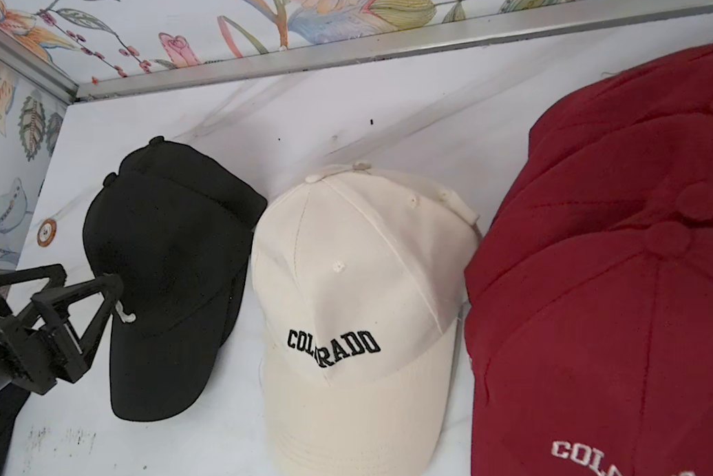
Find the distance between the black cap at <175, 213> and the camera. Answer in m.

About 0.455 metres

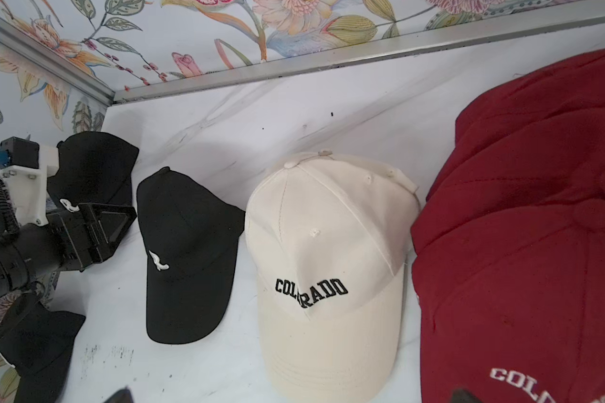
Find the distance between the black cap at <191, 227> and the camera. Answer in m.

About 0.393 metres

